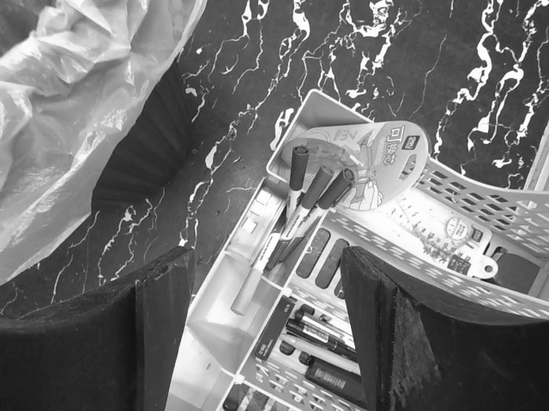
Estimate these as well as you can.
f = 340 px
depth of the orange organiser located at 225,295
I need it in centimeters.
33.7 cm
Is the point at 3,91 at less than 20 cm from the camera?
yep
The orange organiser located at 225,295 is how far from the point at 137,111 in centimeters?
25.4 cm
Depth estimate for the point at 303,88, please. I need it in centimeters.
38.2 cm
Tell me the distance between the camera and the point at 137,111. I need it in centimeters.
11.3 cm
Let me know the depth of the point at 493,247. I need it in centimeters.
38.0 cm
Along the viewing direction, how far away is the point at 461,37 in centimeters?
39.8 cm
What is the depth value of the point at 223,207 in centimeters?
36.8 cm
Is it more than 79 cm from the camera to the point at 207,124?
nope
